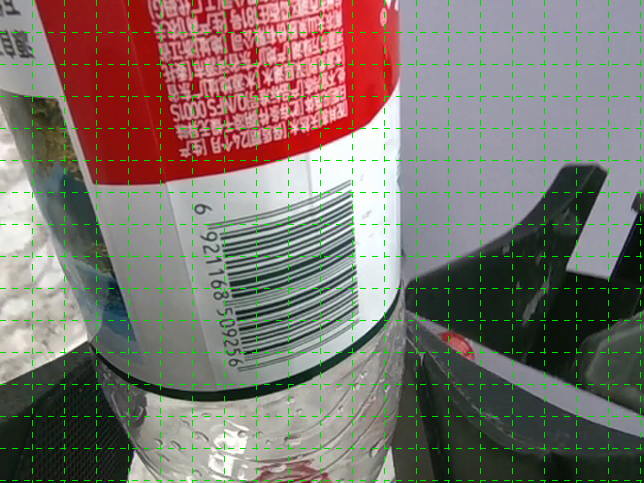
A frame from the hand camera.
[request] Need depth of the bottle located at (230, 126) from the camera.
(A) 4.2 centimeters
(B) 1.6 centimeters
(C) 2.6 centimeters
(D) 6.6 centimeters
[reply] (D)
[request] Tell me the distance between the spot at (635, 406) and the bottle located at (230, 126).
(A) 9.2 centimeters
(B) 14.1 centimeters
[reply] (B)
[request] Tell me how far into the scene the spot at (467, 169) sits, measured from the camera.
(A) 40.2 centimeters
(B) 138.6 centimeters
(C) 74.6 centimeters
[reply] (C)
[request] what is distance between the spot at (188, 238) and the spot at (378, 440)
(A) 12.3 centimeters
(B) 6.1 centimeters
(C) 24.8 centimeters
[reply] (B)
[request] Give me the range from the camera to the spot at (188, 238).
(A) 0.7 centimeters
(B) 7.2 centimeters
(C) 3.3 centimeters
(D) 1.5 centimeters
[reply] (B)
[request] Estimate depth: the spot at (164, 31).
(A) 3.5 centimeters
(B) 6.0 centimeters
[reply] (B)
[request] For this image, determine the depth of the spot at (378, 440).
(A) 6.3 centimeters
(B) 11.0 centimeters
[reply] (B)
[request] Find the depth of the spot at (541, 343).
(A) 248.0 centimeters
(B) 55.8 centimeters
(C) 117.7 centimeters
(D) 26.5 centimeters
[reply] (D)
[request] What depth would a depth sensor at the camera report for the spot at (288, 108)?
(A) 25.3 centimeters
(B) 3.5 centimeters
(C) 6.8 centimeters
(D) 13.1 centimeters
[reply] (C)
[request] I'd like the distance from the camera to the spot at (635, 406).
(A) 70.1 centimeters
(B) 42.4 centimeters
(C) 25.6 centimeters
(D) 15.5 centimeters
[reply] (D)
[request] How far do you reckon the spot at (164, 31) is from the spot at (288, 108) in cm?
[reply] 1.6 centimeters.
